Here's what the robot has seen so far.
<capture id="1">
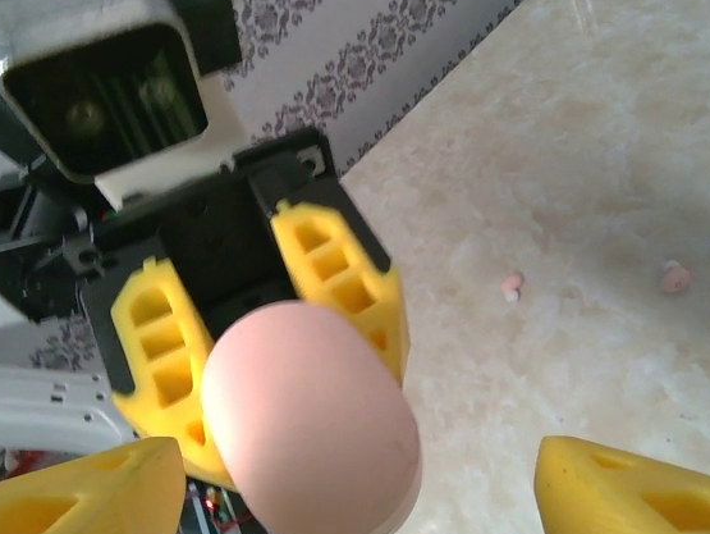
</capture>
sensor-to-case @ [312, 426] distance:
10.1 centimeters
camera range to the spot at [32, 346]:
68.4 centimeters
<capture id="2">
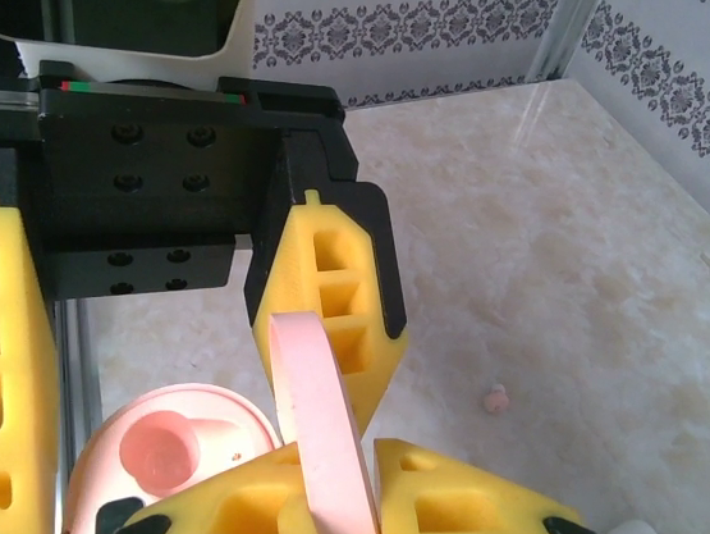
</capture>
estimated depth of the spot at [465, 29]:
72.1 centimeters
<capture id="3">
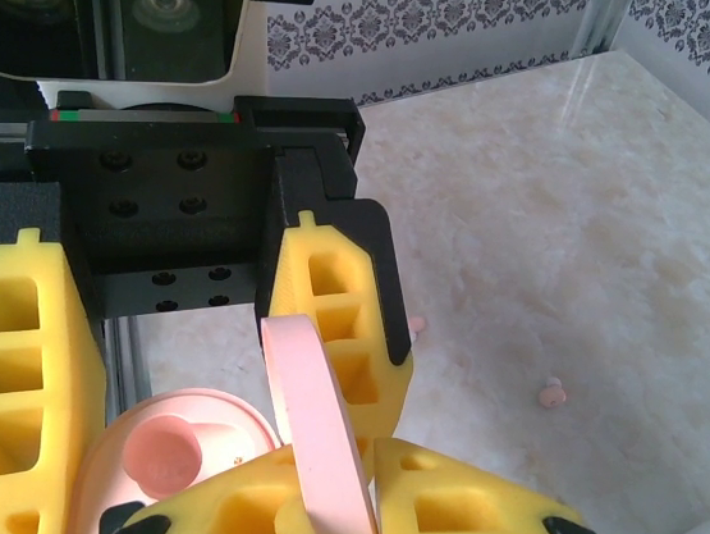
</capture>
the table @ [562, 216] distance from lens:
54.1 centimeters
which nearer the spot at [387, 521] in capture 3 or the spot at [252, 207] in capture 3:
the spot at [387, 521] in capture 3
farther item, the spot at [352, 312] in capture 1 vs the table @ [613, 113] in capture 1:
the table @ [613, 113] in capture 1
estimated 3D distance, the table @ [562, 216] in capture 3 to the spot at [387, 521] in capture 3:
53.4 centimeters
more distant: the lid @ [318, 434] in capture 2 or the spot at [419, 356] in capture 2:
the spot at [419, 356] in capture 2
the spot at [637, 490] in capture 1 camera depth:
6.9 centimeters
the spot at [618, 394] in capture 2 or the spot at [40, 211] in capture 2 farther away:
the spot at [618, 394] in capture 2
